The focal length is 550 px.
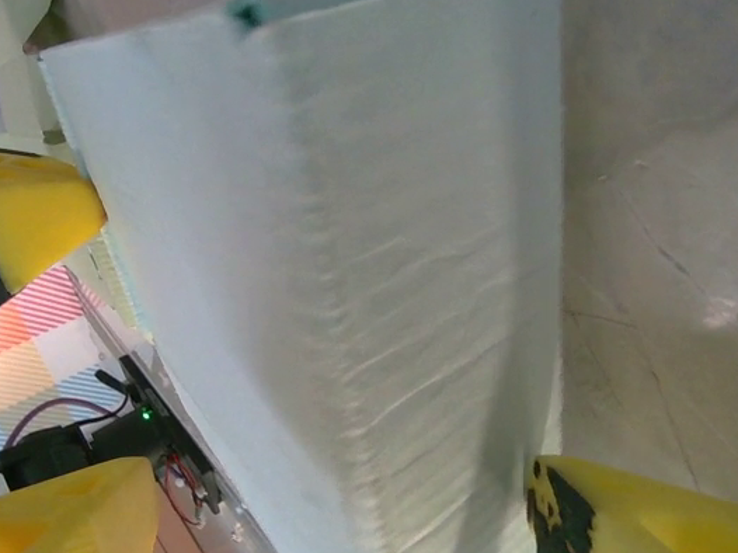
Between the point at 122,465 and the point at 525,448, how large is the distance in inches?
2.60

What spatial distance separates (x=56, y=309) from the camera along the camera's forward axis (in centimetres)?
73.0

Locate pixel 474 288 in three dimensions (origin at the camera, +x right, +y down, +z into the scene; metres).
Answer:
(0.014, 0.002, 0.074)

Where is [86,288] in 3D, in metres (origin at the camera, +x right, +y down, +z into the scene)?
(-0.331, 0.014, 0.623)

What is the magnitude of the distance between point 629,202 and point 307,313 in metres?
0.05

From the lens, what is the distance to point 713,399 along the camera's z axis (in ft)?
0.28

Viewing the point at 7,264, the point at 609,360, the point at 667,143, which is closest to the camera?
the point at 667,143

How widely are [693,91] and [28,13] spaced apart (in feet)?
0.94

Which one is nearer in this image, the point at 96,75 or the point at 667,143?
the point at 667,143

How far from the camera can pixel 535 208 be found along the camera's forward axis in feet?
0.25

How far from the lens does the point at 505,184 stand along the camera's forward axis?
7.1cm

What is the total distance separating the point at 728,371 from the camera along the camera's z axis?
0.268 ft

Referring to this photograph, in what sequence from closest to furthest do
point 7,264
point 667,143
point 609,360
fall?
point 667,143
point 609,360
point 7,264

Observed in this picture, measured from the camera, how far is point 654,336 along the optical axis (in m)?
0.09

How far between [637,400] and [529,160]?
0.05 meters

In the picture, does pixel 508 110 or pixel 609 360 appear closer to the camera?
pixel 508 110

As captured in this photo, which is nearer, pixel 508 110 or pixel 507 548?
pixel 508 110

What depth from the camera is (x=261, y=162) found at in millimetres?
60

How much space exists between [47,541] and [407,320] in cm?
5.1

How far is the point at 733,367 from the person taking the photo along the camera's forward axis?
0.265 feet

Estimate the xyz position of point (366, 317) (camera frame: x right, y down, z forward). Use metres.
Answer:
(0.000, 0.005, 0.065)

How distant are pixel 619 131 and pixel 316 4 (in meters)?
0.05

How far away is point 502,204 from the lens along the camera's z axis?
0.237 ft
